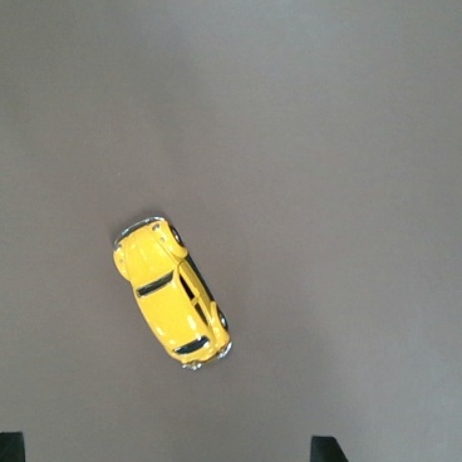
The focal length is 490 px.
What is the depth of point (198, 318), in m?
0.32
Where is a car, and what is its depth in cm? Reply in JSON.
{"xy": [171, 306], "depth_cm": 31.9}
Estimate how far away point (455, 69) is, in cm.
29.6
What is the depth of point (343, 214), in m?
0.33
